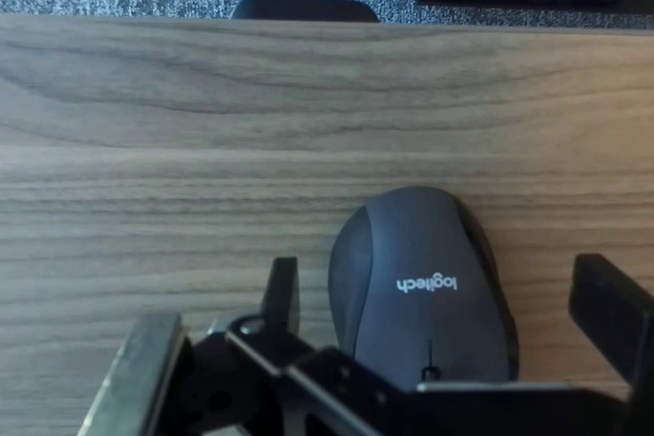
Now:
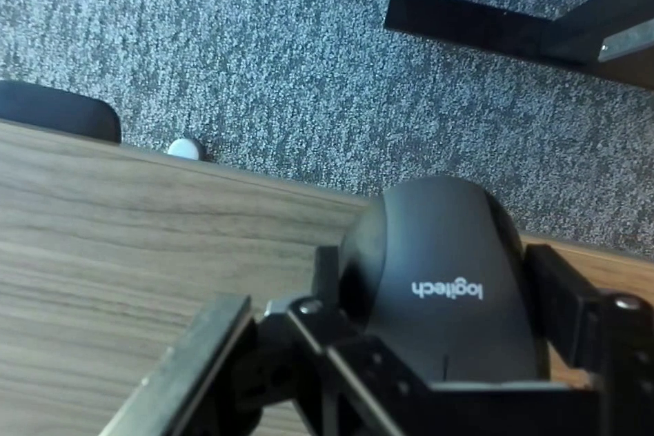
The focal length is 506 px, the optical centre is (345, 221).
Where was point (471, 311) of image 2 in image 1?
moved
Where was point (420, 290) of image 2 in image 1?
moved
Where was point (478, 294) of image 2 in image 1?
moved
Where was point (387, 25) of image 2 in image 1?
[419, 4]
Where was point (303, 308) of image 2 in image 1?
on the gripper
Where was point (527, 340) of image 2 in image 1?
moved
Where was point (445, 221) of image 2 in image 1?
moved
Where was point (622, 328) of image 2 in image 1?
on the gripper
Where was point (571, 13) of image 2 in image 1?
out of view
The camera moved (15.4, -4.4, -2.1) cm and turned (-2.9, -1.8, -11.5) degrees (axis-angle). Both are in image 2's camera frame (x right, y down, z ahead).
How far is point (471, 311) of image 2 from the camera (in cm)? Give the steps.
Match in image 1: it moved, so can't triangulate
Estimated depth ≈ 15.3 cm
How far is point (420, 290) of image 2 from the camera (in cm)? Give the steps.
Match in image 1: it moved, so can't triangulate
Estimated depth ≈ 15.5 cm
